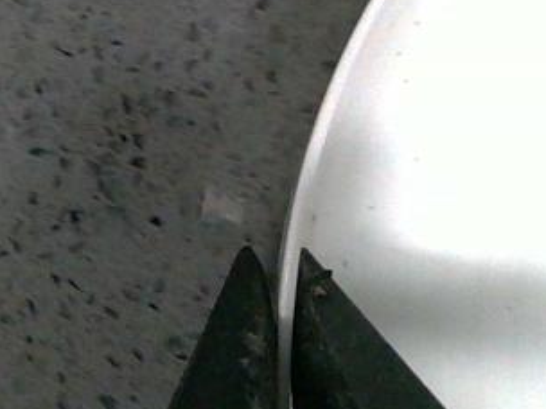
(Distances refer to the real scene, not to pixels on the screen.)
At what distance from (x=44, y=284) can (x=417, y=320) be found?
56 mm

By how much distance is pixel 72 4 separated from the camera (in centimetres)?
9.5

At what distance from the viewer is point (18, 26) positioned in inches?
3.69

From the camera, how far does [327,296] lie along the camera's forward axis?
0.297ft

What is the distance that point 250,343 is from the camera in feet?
0.263

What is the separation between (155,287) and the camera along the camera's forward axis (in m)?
0.103

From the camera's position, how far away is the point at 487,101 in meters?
0.113

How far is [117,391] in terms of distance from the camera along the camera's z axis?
4.08 inches

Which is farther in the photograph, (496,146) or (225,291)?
(496,146)

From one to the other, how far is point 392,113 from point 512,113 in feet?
0.067

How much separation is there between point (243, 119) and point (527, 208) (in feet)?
0.157

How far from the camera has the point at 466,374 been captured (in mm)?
118

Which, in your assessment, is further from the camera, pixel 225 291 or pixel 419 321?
pixel 419 321

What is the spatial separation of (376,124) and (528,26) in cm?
3.0

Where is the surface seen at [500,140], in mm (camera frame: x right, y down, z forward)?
(35, -10, 114)

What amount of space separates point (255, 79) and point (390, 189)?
0.085ft

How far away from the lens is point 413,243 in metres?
0.112

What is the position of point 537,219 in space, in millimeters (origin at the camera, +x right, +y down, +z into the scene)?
(42, 2, 119)

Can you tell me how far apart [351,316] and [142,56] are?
0.148 ft

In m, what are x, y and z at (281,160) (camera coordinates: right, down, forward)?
(0.001, -0.007, 0.106)
